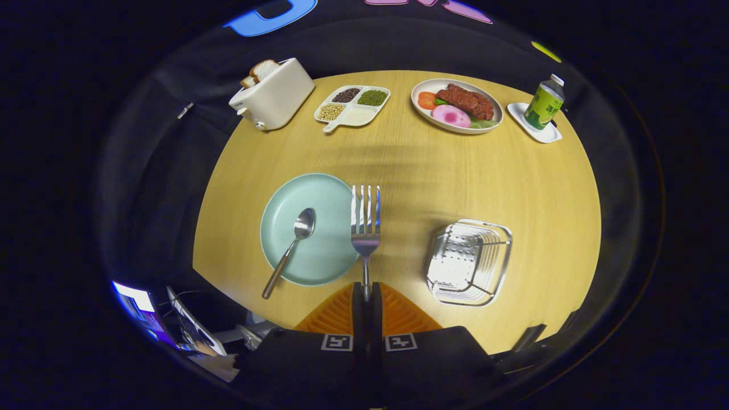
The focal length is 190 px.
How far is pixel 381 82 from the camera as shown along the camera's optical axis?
38.5cm

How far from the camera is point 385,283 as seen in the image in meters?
0.257

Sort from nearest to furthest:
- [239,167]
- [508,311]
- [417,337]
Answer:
[417,337] < [508,311] < [239,167]

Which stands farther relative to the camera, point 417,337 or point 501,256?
point 501,256

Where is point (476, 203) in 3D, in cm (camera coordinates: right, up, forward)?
(16.8, 1.7, 25.6)

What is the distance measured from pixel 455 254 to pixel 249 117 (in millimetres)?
542

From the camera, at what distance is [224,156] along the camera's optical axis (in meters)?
0.446

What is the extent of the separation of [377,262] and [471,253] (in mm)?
141

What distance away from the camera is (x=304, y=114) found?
0.404m

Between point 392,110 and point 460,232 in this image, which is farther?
point 392,110

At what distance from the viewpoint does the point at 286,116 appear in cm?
37.8

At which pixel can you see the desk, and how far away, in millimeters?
[410, 171], 295 millimeters

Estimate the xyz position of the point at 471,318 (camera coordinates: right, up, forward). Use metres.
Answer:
(0.158, -0.188, 0.210)

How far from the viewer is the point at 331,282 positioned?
249 mm

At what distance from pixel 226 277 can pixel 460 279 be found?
1.601 feet

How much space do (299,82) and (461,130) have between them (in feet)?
1.411

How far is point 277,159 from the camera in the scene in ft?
1.220

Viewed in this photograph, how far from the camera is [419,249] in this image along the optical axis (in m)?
0.260
